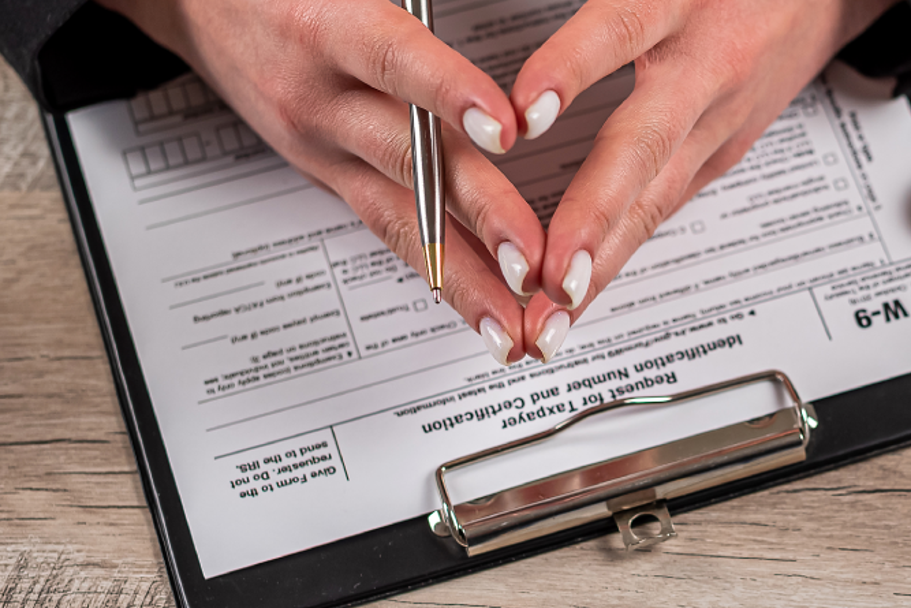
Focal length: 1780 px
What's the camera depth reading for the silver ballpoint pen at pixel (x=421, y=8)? approximately 42.6 centimetres
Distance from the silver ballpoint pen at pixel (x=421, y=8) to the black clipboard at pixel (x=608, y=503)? approximately 13.3 centimetres
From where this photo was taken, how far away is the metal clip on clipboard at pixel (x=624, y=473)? approximately 44.9 centimetres
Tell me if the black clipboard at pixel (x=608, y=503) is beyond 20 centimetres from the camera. yes
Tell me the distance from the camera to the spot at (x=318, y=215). approximately 47.9 centimetres
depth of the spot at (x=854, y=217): approximately 47.6 centimetres
